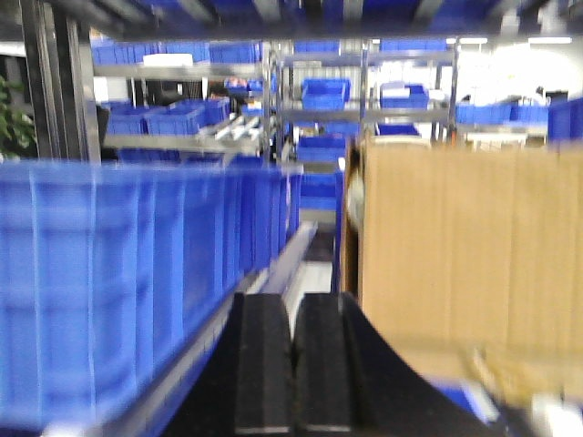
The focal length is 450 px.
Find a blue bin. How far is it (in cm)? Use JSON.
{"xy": [67, 214], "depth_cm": 26.9}
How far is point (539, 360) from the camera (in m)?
0.34
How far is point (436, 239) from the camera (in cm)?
34.6
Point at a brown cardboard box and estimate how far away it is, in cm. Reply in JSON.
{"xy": [470, 254], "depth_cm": 34.1}
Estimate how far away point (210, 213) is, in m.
0.50
